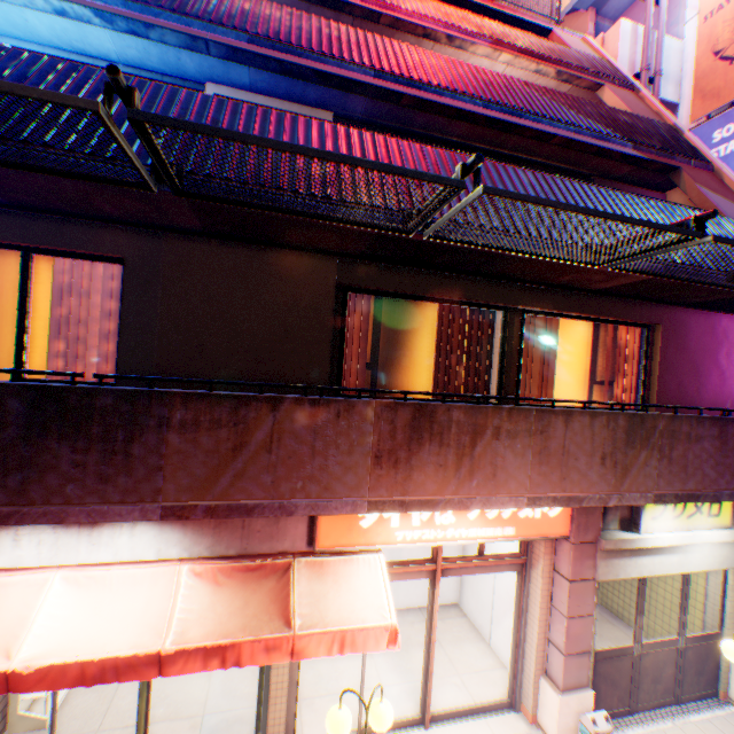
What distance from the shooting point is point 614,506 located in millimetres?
6152

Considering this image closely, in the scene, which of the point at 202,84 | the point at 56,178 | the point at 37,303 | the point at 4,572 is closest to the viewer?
the point at 56,178

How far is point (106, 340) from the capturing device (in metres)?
4.75

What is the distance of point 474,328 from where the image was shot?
608cm

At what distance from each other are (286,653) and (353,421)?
2725mm

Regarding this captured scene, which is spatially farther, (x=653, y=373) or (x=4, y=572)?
(x=653, y=373)

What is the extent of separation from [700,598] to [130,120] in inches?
453

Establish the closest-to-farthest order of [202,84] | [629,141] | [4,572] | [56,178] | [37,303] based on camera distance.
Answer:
[56,178] → [4,572] → [37,303] → [202,84] → [629,141]

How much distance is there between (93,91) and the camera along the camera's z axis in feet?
12.7

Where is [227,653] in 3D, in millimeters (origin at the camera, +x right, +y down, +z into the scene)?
(-1490, 3059, 3924)

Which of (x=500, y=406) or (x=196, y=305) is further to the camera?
(x=196, y=305)

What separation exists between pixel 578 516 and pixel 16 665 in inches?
277

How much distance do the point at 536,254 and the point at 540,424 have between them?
6.76 ft

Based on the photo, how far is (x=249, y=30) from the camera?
5.61 m

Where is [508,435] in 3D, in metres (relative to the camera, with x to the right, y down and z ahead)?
(1.68, 0.81, 4.35)

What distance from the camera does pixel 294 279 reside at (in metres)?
4.98

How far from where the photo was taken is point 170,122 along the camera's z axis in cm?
236

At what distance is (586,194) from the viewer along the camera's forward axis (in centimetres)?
557

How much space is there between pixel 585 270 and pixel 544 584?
5.04 metres

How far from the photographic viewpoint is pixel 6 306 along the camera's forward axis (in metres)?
4.56

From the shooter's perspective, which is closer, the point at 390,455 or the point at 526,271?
the point at 390,455

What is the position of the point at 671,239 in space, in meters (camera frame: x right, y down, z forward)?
(3.07, -1.29, 3.70)

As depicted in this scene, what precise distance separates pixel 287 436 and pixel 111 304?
3120mm
